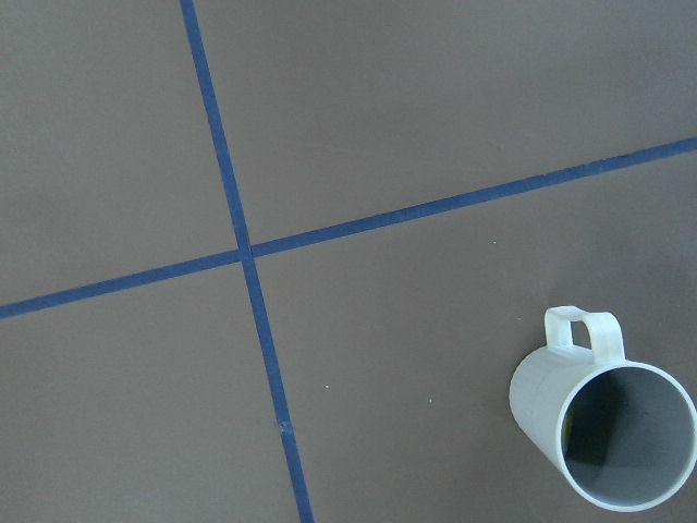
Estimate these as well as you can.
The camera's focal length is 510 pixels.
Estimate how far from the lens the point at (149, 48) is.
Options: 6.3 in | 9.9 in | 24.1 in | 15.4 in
15.4 in
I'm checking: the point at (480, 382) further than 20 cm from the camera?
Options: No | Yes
Yes
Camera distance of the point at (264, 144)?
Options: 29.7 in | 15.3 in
15.3 in
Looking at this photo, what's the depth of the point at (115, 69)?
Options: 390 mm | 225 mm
390 mm
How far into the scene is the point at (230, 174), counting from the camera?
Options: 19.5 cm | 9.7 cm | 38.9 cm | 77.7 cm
38.9 cm
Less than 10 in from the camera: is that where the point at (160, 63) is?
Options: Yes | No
No
